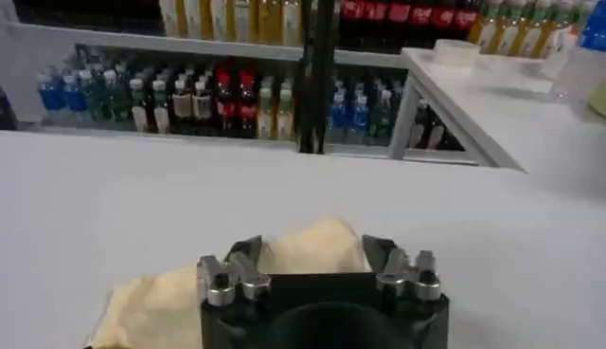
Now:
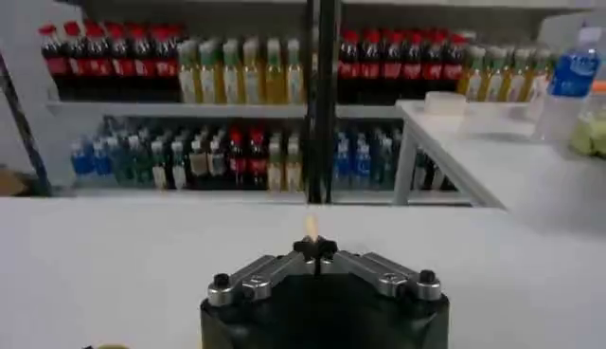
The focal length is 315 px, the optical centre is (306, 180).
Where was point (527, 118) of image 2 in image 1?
[543, 75]
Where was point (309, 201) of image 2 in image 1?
[300, 151]
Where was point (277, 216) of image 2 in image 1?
[268, 166]
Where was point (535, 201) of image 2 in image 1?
[554, 165]
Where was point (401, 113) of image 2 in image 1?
[407, 62]
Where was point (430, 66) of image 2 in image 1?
[442, 11]
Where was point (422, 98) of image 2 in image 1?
[430, 46]
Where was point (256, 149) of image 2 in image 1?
[245, 93]
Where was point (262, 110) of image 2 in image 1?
[254, 49]
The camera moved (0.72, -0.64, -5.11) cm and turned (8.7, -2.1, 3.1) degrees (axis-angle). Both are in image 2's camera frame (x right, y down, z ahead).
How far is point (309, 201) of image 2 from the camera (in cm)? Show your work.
Same point in image 1: (300, 151)
Lens distortion: small
Without the rotation = (300, 151) rotated by (-8.7, 2.1, -3.1) degrees = (311, 199)
Parallax in x = 311 - 309 = 2 px, too small to triangulate
Depth: about 118.5 cm
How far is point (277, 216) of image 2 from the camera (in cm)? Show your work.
Same point in image 1: (268, 166)
Lens distortion: small
Without the rotation = (268, 166) rotated by (-8.7, 2.1, -3.1) degrees = (280, 216)
Parallax in x = 280 - 277 = 3 px, too small to triangulate
Depth: about 36.5 cm
